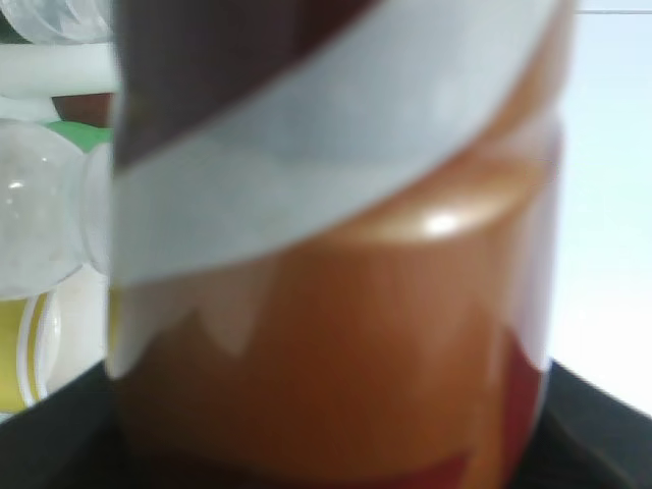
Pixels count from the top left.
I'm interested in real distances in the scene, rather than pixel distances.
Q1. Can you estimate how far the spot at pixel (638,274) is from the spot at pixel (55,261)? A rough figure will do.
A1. Approx. 19 in.

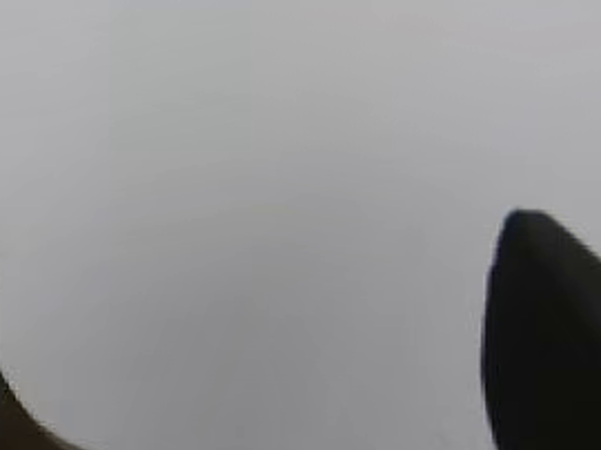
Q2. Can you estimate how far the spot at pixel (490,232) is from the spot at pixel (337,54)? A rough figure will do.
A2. Approx. 3 in.

